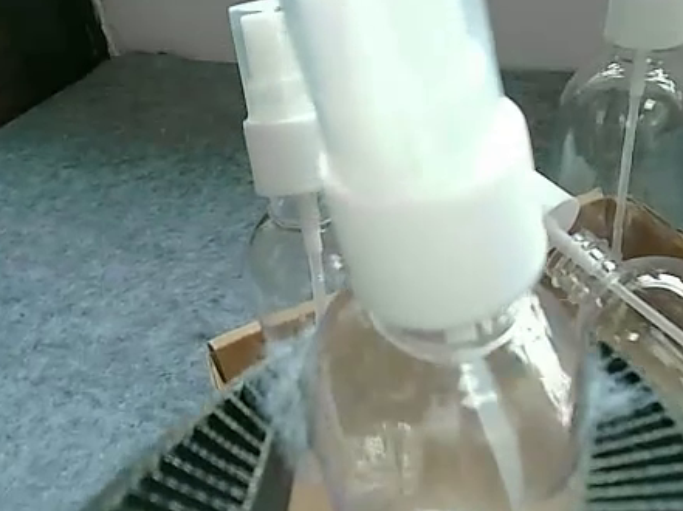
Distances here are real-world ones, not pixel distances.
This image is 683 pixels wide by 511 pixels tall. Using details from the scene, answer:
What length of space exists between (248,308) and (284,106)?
157 millimetres

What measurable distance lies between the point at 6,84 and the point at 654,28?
47.3 cm

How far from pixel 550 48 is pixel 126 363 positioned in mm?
301

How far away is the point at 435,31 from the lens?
78mm

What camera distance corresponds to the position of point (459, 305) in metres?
0.090

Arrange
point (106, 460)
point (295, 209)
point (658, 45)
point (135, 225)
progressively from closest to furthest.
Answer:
point (295, 209)
point (658, 45)
point (106, 460)
point (135, 225)

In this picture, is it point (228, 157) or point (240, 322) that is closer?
point (240, 322)

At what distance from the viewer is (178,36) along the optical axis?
0.536m

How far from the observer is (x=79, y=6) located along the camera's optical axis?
0.543m

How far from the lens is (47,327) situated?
31.1cm

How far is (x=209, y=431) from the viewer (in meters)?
0.107

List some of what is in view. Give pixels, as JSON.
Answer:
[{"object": "clear bottle", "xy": [449, 395]}]

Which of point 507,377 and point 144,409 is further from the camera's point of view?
point 144,409

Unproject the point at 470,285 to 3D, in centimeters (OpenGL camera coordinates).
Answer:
(1.6, -0.4, -8.9)

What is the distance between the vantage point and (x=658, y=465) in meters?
0.087

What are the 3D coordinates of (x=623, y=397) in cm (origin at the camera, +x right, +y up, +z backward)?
(3.9, -2.0, -9.7)

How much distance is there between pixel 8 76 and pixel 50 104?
0.135 ft

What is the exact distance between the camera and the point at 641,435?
0.299 ft
